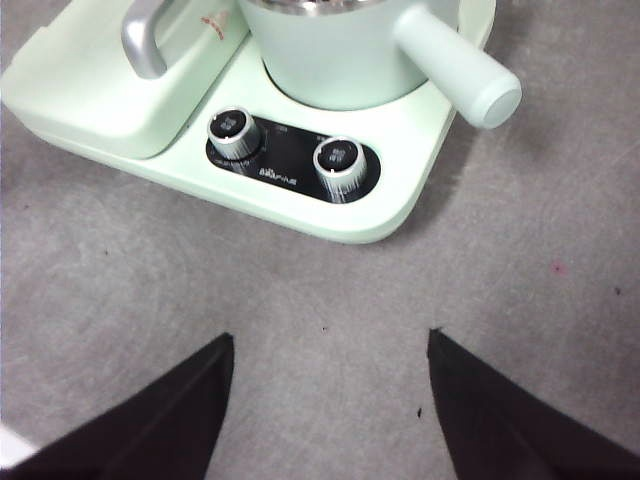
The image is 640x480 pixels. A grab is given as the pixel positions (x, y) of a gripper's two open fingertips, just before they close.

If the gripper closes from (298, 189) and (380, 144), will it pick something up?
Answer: Yes

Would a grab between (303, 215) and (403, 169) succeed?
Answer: No

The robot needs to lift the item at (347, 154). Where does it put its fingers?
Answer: [[302, 180], [381, 159]]

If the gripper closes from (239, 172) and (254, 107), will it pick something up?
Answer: No

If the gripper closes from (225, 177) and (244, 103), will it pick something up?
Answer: No

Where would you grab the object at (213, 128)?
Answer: [[231, 184], [236, 98]]

